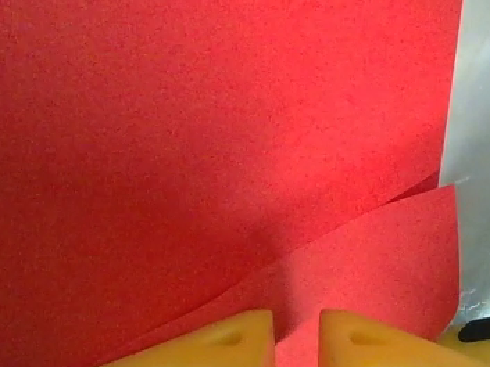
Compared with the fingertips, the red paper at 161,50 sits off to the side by 1.7 centimetres to the left.
